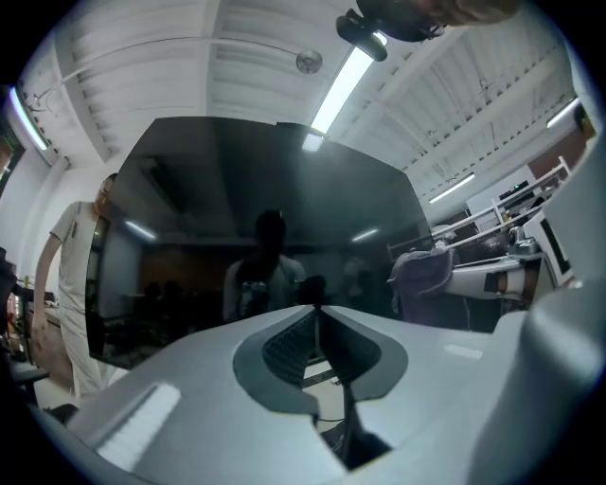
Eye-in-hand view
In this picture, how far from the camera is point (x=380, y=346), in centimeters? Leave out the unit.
5.3
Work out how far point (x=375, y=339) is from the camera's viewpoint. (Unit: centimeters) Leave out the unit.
5.8
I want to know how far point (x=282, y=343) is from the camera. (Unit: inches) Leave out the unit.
2.8
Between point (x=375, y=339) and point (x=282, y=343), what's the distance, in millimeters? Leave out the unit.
50
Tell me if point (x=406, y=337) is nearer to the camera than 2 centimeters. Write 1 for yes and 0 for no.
0
